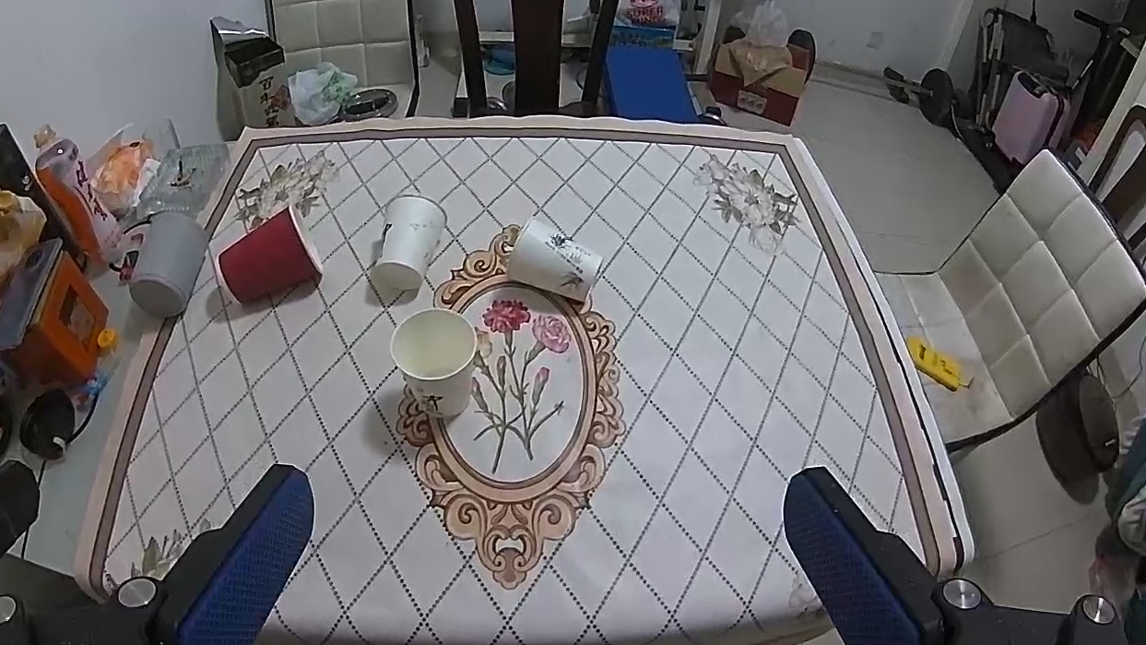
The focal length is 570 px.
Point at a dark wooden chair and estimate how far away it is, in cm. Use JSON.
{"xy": [538, 14], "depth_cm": 127.1}
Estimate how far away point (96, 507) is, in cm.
43.1
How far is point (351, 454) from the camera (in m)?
0.503
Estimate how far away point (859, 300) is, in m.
0.650
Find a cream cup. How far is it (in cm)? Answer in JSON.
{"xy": [434, 360], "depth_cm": 48.1}
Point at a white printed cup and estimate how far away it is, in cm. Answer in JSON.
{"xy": [554, 260], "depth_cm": 59.0}
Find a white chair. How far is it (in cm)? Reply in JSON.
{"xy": [1032, 291], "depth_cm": 82.4}
